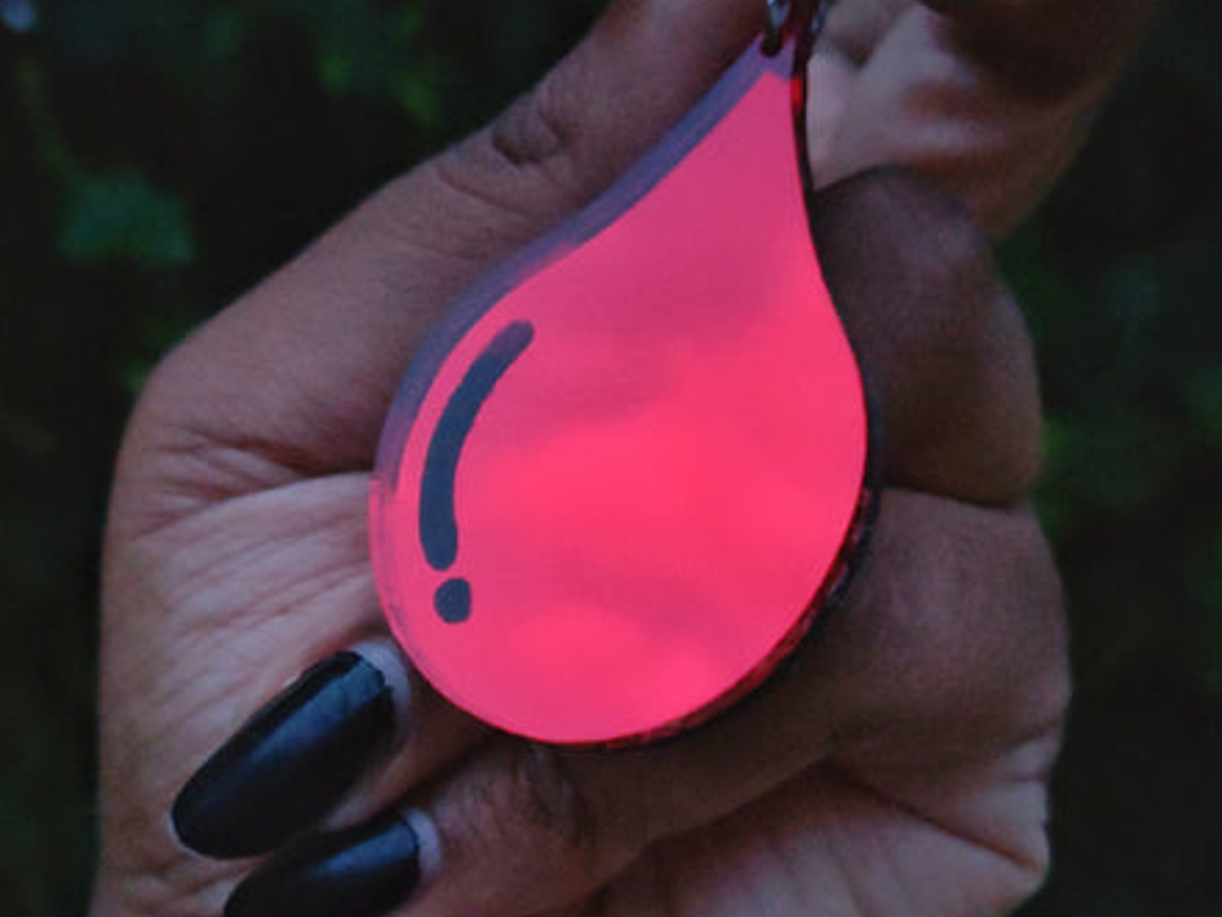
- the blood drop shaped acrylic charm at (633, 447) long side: 2.7 inches.
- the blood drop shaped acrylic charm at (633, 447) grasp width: 1.7 inches.
